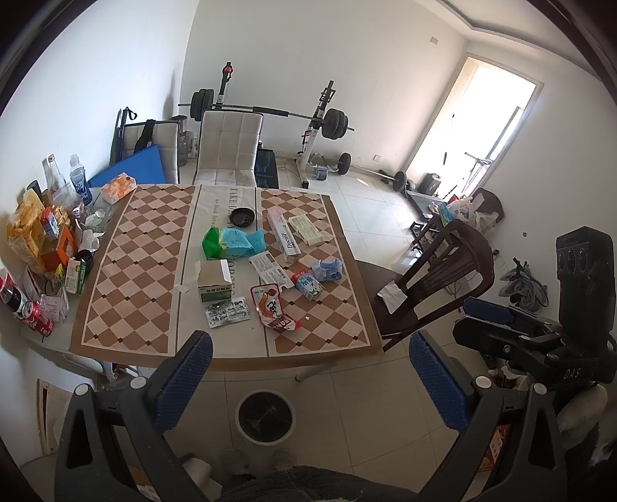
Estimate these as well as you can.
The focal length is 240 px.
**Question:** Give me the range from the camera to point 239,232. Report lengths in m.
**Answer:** 0.703 m

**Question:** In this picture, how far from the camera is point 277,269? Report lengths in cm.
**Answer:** 69.8 cm

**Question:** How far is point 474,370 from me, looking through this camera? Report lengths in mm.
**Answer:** 1523 mm

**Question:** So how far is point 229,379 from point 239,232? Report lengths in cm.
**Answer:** 81.6 cm

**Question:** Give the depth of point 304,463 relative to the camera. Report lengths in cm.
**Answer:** 88.3 cm

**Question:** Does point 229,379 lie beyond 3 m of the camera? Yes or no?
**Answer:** no

